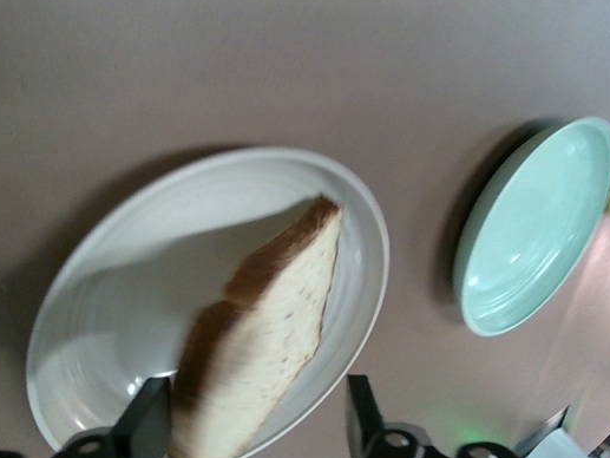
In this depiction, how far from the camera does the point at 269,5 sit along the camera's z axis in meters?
0.203

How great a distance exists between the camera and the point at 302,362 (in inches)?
8.34

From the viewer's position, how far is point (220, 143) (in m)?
0.217

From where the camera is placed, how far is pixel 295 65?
0.732ft

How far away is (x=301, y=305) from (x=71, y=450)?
10.2 cm

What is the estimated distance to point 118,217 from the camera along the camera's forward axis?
7.20 inches

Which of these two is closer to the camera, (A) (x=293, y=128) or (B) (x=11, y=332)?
(B) (x=11, y=332)

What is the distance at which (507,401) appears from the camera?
2.008 ft

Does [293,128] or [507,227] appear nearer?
[293,128]

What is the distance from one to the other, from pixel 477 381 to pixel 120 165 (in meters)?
0.470

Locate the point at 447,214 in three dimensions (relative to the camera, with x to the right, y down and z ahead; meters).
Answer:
(0.108, -0.011, 0.350)

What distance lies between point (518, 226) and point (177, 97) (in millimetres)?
328

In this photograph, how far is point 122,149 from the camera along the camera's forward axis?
192 mm

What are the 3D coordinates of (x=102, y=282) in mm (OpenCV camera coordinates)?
(-90, 24, 198)

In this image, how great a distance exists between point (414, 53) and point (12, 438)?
0.966ft

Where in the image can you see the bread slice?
[267, 339]

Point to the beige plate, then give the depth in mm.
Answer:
[132, 290], 211 mm

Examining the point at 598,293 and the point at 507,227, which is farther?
the point at 598,293

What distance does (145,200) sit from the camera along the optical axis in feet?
0.612
